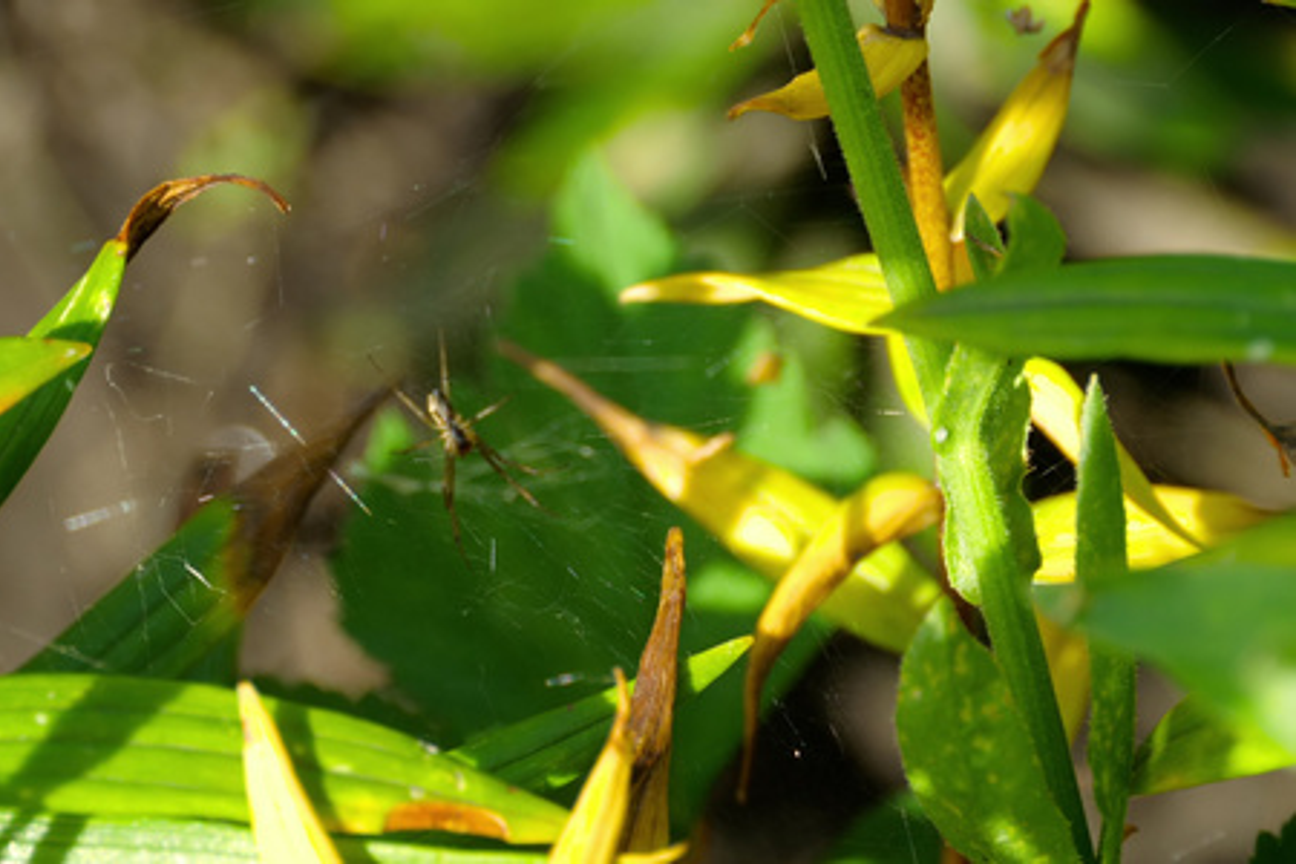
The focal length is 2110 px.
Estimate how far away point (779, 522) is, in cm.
18.8
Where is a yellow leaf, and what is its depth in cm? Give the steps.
Position in the image: (753, 511)
Opposite edges: (505, 344), (920, 620)
Size in the image = √((920 − 505)² + (620 − 344)²) = 498 px
Physical size ≈ 4.5 cm
Distance = focal length × physical size ÷ size in the image = 2110 × 4.5 ÷ 498 = 19.1 cm
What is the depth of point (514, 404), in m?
0.229
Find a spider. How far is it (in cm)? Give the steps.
Position in the image: (462, 439)
Opposite edges: (439, 335), (540, 508)
Size in the image = √((540 − 439)² + (508 − 335)²) = 200 px
Physical size ≈ 2.1 cm
Distance = focal length × physical size ÷ size in the image = 2110 × 2.1 ÷ 200 = 22.2 cm
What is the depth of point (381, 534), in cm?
21.7
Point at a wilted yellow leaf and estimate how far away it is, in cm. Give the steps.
Position in the image: (828, 571)
Opposite edges: (738, 796), (905, 476)
Size in the image = √((905 − 738)² + (796 − 476)²) = 361 px
Physical size ≈ 3.1 cm
Distance = focal length × physical size ÷ size in the image = 2110 × 3.1 ÷ 361 = 18.1 cm
